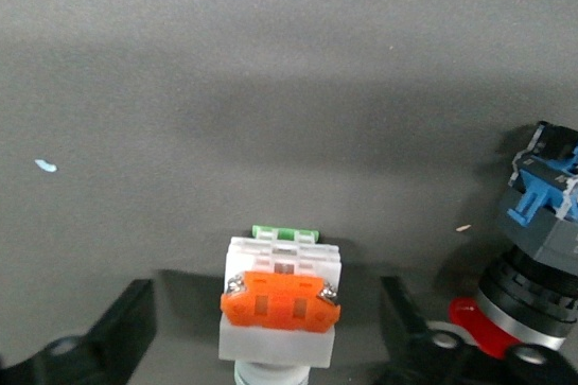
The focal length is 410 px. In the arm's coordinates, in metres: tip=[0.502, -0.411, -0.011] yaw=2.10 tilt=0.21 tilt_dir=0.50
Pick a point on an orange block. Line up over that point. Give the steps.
Orange block: pixel (277, 301)
Going straight down, the gripper lands at: (269, 307)
Error right in the image ≈ 0.006 m
Error up in the image ≈ 0.028 m
Image right, in the arm's axes = (cos(yaw), sin(yaw)) = (cos(2.10), sin(2.10)) = (-0.505, 0.863)
Image up, in the arm's axes = (-sin(yaw), cos(yaw)) = (-0.863, -0.505)
Move = error right × image right + error up × image up = 0.006 × (-0.505, 0.863) + 0.028 × (-0.863, -0.505) = (-0.027, -0.009) m
Target = tip + move = (0.502, -0.411) + (-0.027, -0.009) = (0.475, -0.420) m
Length of the move = √((-0.027)² + (-0.009)²) = 0.028 m
Lined up already (within 0.02 m)? 0.028 ≥ 0.02, so no
